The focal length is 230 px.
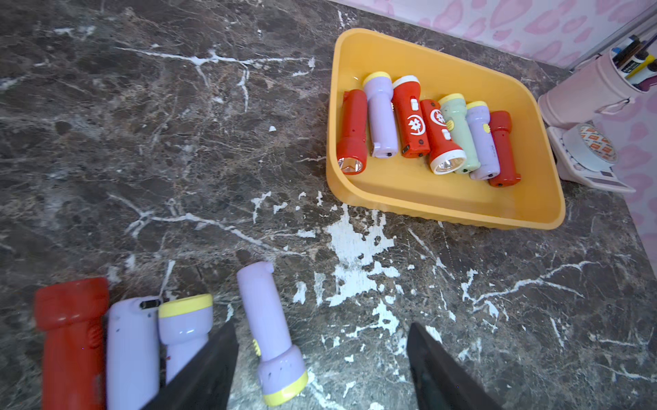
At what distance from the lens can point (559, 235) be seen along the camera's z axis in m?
0.404

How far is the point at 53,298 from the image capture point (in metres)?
0.188

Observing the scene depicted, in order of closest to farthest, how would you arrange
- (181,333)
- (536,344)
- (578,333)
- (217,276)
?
(181,333)
(217,276)
(536,344)
(578,333)

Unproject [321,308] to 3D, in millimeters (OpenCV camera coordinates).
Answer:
(-1, 117, 274)

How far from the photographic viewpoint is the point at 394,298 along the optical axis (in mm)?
299

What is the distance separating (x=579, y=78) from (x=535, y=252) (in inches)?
13.11

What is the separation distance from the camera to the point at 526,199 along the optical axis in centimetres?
36.3

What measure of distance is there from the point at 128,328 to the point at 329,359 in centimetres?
19.7

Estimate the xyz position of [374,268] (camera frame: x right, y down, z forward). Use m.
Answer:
(0.068, 0.081, 0.304)

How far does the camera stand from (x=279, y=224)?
29.1cm

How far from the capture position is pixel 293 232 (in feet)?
0.961

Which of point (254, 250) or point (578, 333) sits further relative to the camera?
point (578, 333)

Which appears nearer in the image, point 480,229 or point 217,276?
point 217,276

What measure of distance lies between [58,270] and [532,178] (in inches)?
24.09

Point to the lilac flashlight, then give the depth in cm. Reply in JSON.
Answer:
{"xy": [269, 330], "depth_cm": 22.4}

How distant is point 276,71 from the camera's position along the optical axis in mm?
360

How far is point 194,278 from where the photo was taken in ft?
0.828

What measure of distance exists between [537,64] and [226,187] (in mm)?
751
